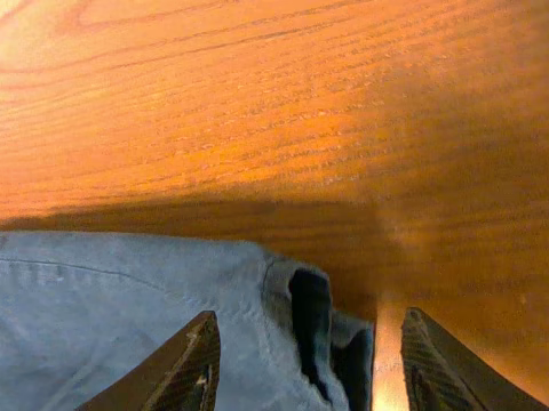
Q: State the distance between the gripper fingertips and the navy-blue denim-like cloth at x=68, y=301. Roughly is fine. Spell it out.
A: One hundred fifty-one millimetres.
